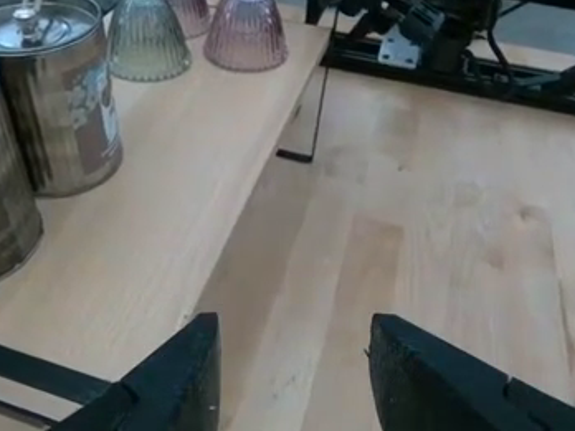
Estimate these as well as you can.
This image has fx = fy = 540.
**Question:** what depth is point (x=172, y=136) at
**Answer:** It's roughly 35.1 centimetres from the lens.

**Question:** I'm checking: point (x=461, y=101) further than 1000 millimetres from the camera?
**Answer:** no

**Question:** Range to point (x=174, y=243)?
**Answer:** Approximately 28.0 centimetres.

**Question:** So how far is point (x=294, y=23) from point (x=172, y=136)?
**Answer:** It comes to 20.5 centimetres.

